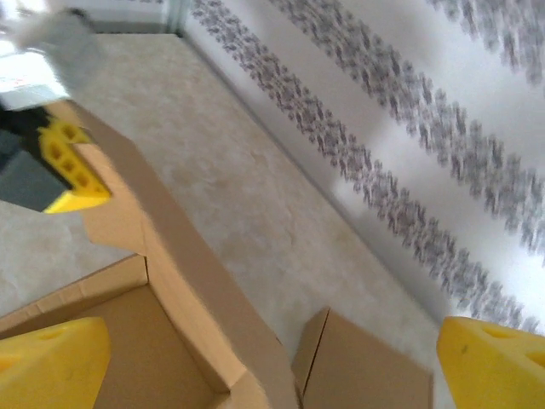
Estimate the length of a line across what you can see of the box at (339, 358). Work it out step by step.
True span ≈ 13.2 cm
Endpoints: (295, 358), (407, 358)
Span in pixels = 407 - 295 = 112 px
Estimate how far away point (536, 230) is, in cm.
40.6
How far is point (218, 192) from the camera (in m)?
0.492
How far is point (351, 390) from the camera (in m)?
0.337
